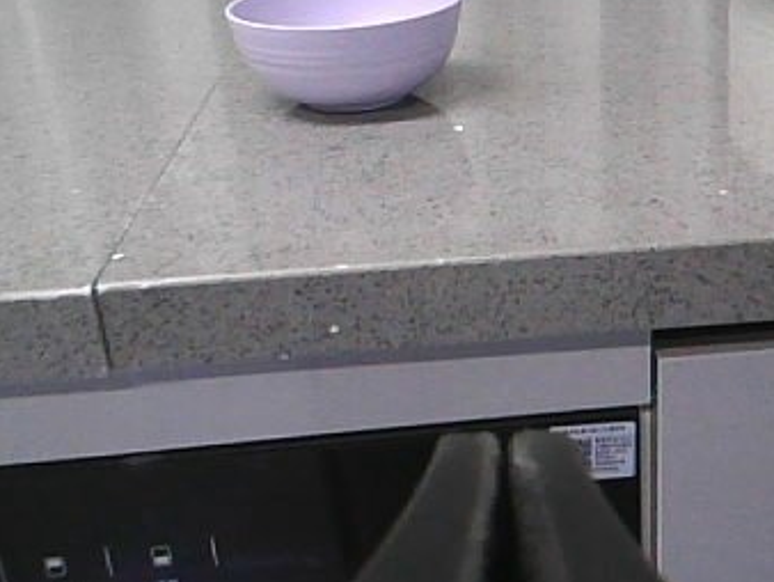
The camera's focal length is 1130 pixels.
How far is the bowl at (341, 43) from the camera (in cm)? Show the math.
Actual size ≈ 11.7 cm
Endpoints: (237, 43), (452, 43)
Size in pixels = 452 - 237 = 215 px
Distance = focal length × actual size / size in pixels = 1130 × 11.7 / 215 = 61.5 cm
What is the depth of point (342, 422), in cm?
50.3
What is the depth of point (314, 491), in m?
0.515
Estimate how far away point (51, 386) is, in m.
0.478
